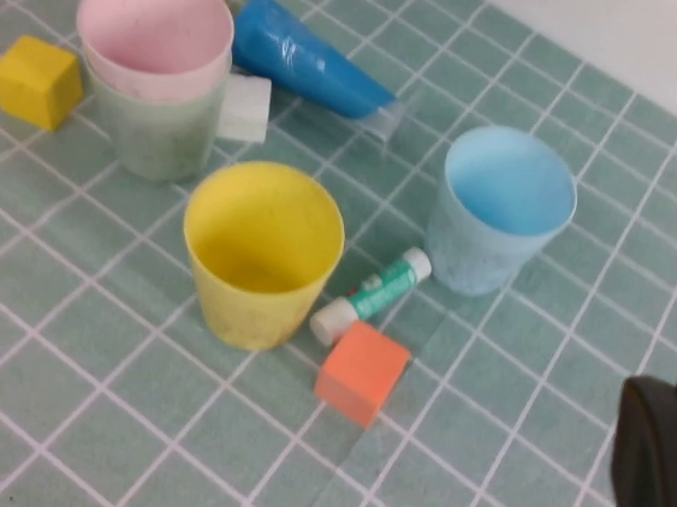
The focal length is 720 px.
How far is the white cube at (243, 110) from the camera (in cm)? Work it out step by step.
Physical size ≈ 4.4 cm
Edges: (238, 140), (250, 75)
Apparent size = √((250 - 238)² + (140 - 75)²) = 66 px
Distance from the camera = focal length × physical size / apparent size = 720 × 4.4 / 66 = 48.0 cm
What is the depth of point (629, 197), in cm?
55.3
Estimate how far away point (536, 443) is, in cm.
42.5
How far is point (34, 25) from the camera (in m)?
0.512
